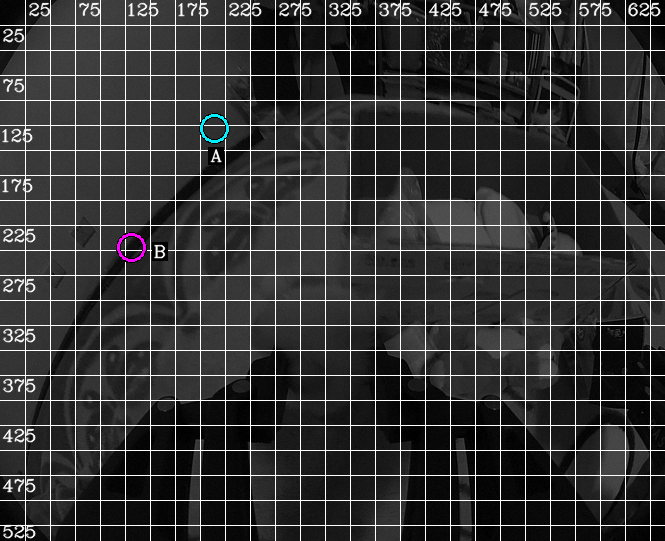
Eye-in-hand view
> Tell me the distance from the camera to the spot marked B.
84.2 cm
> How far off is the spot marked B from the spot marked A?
64.7 cm
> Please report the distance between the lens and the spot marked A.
96.5 cm
